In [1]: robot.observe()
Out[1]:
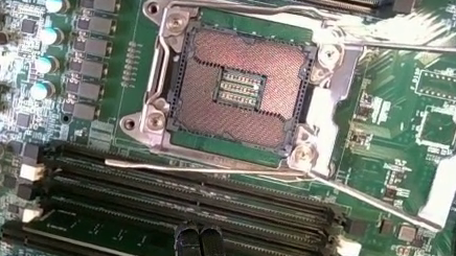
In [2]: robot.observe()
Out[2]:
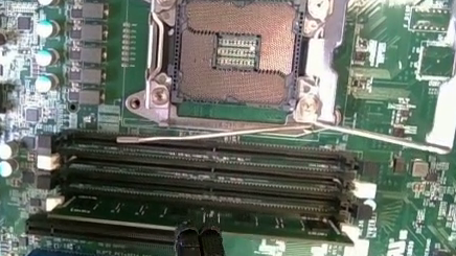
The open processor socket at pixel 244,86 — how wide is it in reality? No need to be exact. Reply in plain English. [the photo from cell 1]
6 cm wide.
